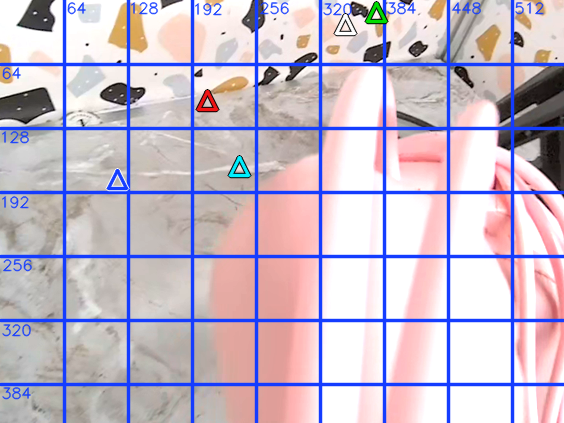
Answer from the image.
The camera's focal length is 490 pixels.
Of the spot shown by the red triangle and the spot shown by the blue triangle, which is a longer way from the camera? The spot shown by the red triangle.
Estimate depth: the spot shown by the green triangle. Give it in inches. 27.6 inches.
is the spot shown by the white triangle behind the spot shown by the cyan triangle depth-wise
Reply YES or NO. YES.
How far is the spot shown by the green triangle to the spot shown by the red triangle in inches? 11.3 inches.
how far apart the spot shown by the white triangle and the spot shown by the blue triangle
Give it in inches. 15.1 inches.
